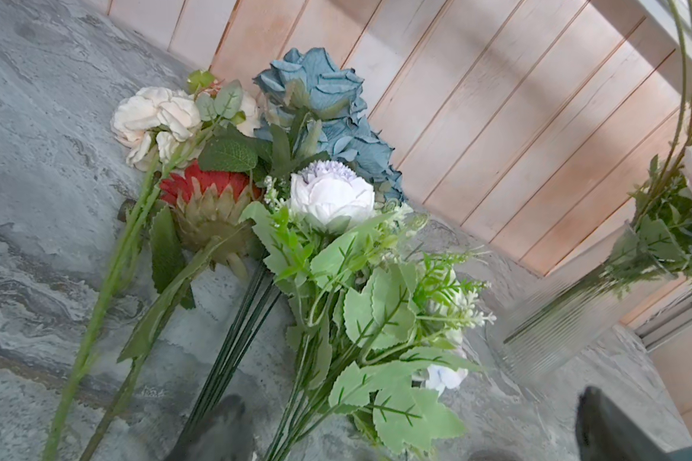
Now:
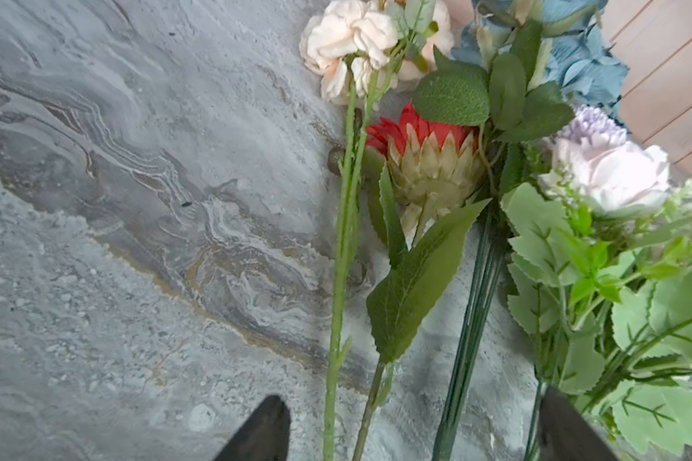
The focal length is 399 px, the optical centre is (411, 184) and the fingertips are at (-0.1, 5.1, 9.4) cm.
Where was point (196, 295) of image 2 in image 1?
out of view
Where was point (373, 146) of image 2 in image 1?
[165, 199]
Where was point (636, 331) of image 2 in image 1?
[364, 325]
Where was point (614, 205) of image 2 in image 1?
[326, 217]
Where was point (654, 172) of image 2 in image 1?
[354, 194]
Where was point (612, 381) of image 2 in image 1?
[341, 367]
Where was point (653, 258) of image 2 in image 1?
[356, 255]
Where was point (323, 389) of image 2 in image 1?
[58, 403]
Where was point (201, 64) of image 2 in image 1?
[0, 130]
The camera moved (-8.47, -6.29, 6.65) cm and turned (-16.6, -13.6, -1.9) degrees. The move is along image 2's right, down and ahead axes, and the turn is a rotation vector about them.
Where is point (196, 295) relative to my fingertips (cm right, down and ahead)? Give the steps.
Match in image 1: out of view, so can't triangulate
Depth by eye ≈ 19.8 cm
Right of the camera ≈ -10.7 cm
Down from the camera ≈ 5.1 cm
From the fingertips = (right, down, depth) - fingertips = (-10.7, 5.1, 19.8) - (-0.1, 5.1, 9.4) = (-10.6, 0.0, 10.4) cm
Is that point where the fingertips would close? no
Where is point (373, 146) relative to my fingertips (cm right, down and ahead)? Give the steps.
Match in image 1: (165, 199)
Lens distortion: small
Corrected for the turn = (165, 199) rotated by (16.6, 13.6, 1.9) degrees = (277, 79)
Parallax in x = 277 - 373 = -96 px
Pixels from centre = 277 - 411 = -134 px
Depth = (focal length × move right - pixels from centre × move ahead) / parallax = (399 × (-8.47) - (-134) × 6.65) / (-96) = (-3379.53 - (-891.1)) / (-96) = -2488.43 / (-96) = 25.9 cm
Right of the camera ≈ -2.5 cm
Down from the camera ≈ -2.3 cm
From the fingertips = (right, down, depth) - fingertips = (-2.5, -2.3, 25.9) - (-0.1, 5.1, 9.4) = (-2.4, -7.4, 16.5) cm
Is that point where the fingertips would close? no
